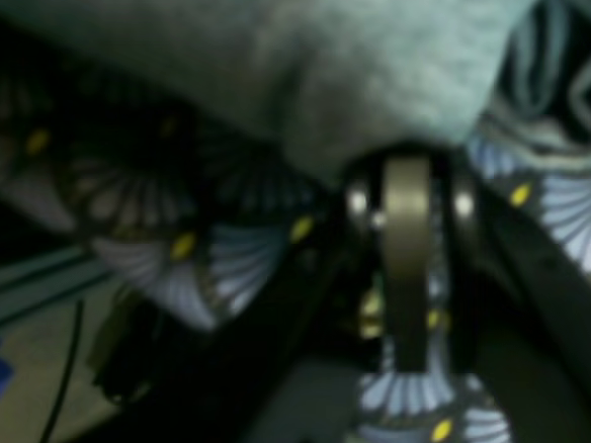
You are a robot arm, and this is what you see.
Q: I want to know how far the spot at x=229, y=287 is from the spot at x=229, y=150.
1: 1.3 inches
2: 2.3 inches
3: 4.1 inches
A: 1
Q: please estimate depth for the spot at x=281, y=417
1: 2.5 inches
2: 4.9 inches
A: 1
Q: Report the depth value at the spot at x=171, y=292.
1: 3.2 inches
2: 1.8 inches
3: 9.9 inches
4: 5.6 inches
A: 4
Q: What depth does the camera see the spot at x=229, y=287 at?
1: 5.5 inches
2: 12.1 inches
3: 3.7 inches
4: 8.2 inches
A: 1
Q: How far off is the spot at x=571, y=363 from whoever took this picture?
1: 4.8 inches
2: 2.3 inches
A: 2
Q: Could you estimate how far the spot at x=409, y=416 is from the camera?
1: 5.3 inches
2: 3.6 inches
3: 2.5 inches
A: 1
